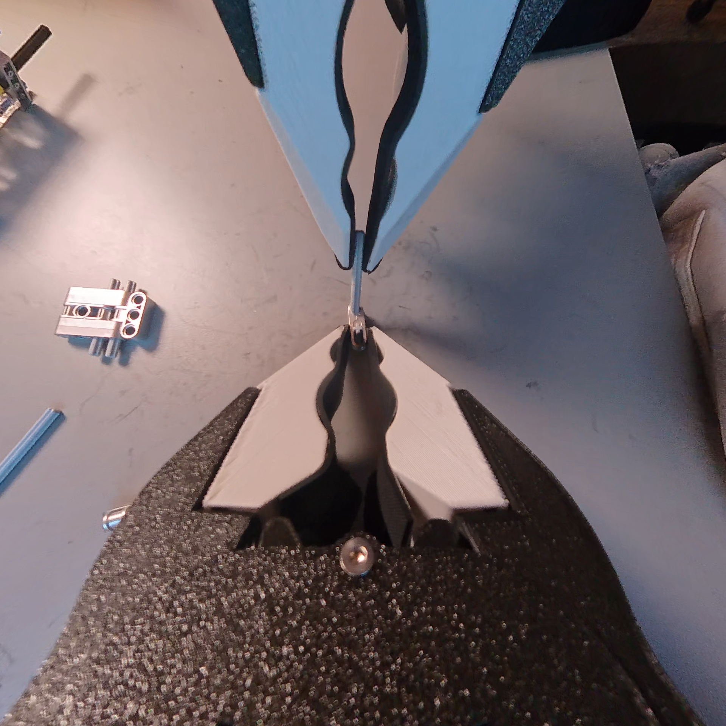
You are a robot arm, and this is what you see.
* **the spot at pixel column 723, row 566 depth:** 13.4 centimeters
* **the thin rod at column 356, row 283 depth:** 13.7 centimeters
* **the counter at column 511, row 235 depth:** 17.3 centimeters
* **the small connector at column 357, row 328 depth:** 14.8 centimeters
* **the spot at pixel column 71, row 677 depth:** 4.2 centimeters
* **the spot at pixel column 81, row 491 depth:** 13.3 centimeters
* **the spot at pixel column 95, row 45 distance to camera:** 19.6 centimeters
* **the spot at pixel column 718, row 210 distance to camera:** 16.9 centimeters
